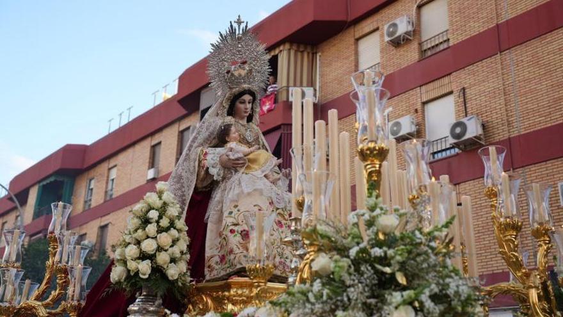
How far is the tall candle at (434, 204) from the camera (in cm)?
289.3
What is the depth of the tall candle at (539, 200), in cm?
399.6
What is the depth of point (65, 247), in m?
5.531
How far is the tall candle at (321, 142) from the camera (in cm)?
320.1
